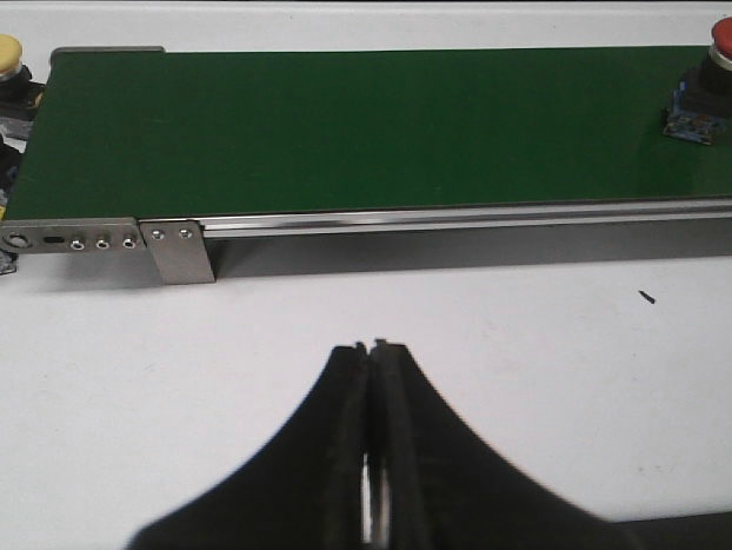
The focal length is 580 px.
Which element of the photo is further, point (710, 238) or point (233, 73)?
point (710, 238)

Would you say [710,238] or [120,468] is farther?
[710,238]

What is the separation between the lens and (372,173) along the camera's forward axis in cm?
36.2

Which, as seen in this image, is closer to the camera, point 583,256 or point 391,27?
point 583,256

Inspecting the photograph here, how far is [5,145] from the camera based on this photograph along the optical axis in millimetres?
390

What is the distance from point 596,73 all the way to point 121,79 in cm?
34.0

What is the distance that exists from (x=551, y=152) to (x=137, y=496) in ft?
1.06

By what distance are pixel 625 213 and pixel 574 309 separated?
73 mm

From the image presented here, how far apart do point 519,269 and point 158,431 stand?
25.9 cm

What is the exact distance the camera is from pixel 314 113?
15.27 inches

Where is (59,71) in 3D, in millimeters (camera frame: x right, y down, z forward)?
(-211, -140, 395)

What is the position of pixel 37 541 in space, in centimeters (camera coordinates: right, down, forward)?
(-17.1, 13.8, 30.8)

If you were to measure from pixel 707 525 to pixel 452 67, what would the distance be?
332 mm

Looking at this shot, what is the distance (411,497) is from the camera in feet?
0.23

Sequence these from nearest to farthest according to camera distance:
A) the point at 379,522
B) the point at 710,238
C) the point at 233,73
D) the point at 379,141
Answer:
1. the point at 379,522
2. the point at 379,141
3. the point at 233,73
4. the point at 710,238

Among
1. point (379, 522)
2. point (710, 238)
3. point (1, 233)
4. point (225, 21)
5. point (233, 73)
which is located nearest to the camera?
point (379, 522)

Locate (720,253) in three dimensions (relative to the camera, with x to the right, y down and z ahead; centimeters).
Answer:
(26.3, -1.6, 43.0)

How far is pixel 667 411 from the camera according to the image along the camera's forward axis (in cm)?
36.4

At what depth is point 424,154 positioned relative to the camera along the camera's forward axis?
0.37 metres

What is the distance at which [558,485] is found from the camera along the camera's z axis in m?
0.34

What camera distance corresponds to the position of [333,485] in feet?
0.23

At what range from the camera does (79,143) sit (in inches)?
14.27

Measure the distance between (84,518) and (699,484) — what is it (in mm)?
344
